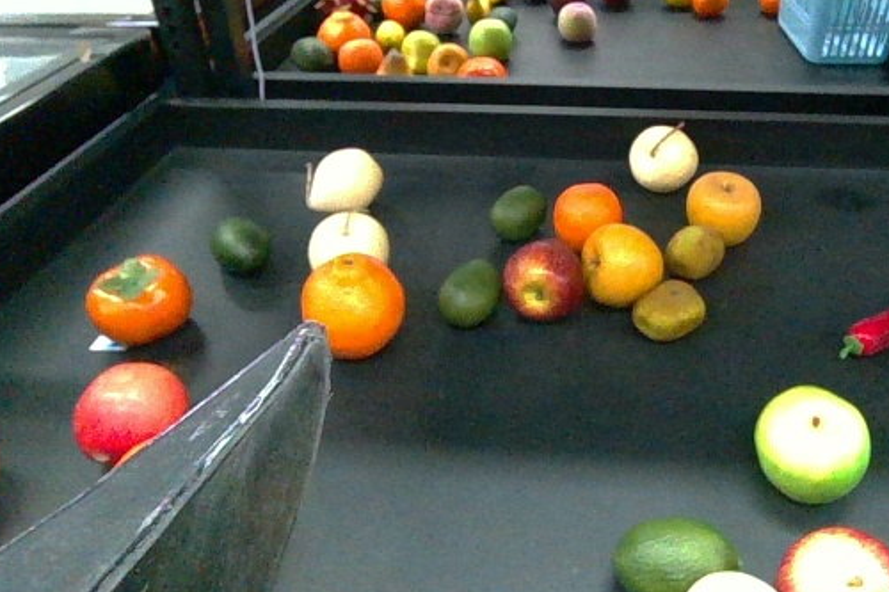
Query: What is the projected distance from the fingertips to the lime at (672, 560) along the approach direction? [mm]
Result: Approximately 203 mm.
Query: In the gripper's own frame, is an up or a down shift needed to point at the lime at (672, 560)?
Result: Shift down.
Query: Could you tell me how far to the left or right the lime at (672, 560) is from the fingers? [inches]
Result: Around 2.8 in right.
